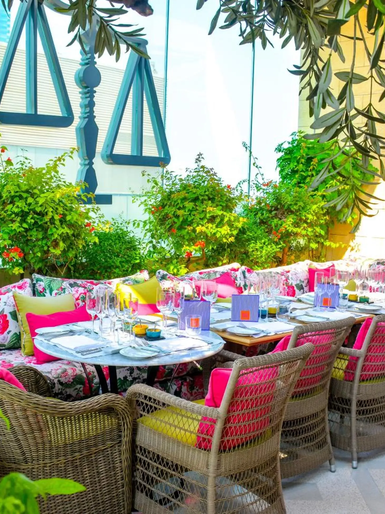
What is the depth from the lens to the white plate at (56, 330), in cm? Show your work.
Edge pixels: (35, 332), (74, 327)
True size parallel to the image plane: about 22.6 cm
Apparent size = sqrt((74 - 35)^2 + (332 - 327)^2) = 39 px
Focal length: about 600 px
Distance = focal length * true size / apparent size = 600 * 22.6 / 39 = 347.7 cm
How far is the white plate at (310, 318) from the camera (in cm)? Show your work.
Edge pixels: (294, 317), (327, 320)
True size parallel to the image plane: about 23.2 cm
Apparent size = sqrt((327 - 294)^2 + (320 - 317)^2) = 33 px
Distance = focal length * true size / apparent size = 600 * 23.2 / 33 = 421.8 cm
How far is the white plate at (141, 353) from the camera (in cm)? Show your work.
Edge pixels: (119, 351), (158, 353)
True size parallel to the image plane: about 19.6 cm
Apparent size = sqrt((158 - 119)^2 + (353 - 351)^2) = 39 px
Distance = focal length * true size / apparent size = 600 * 19.6 / 39 = 301.5 cm
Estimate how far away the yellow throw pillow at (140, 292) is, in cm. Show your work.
Edge pixels: (119, 296), (159, 288)
True size parallel to the image plane: about 30.7 cm
Apparent size = sqrt((159 - 119)^2 + (296 - 288)^2) = 41 px
Distance = focal length * true size / apparent size = 600 * 30.7 / 41 = 449.3 cm
